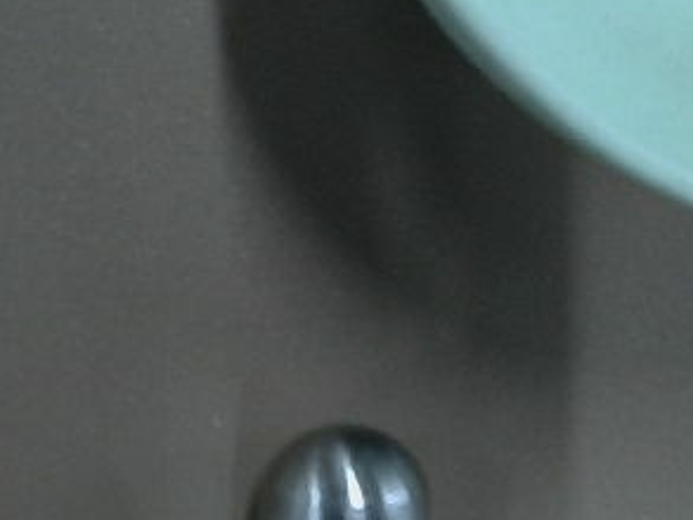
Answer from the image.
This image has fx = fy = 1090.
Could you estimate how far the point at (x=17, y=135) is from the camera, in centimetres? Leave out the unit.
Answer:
15.8
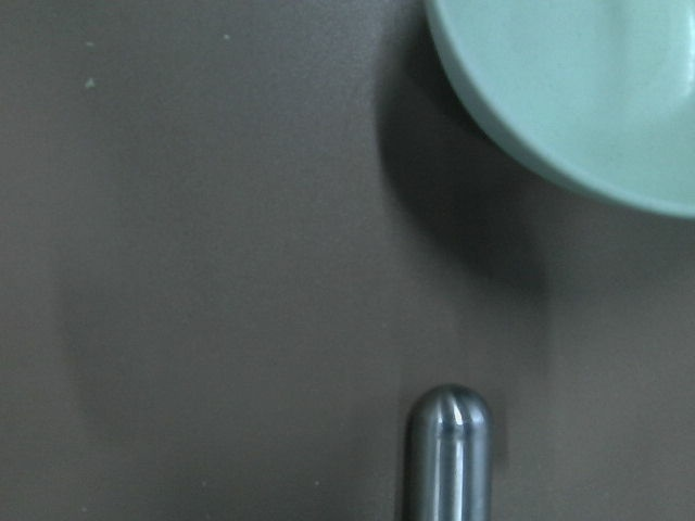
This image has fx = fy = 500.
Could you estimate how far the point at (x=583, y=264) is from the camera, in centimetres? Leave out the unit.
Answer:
17.1
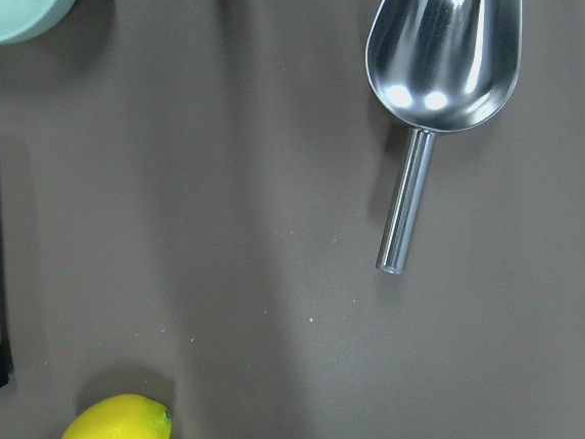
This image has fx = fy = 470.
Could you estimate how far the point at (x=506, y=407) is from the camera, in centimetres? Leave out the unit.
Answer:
37.0
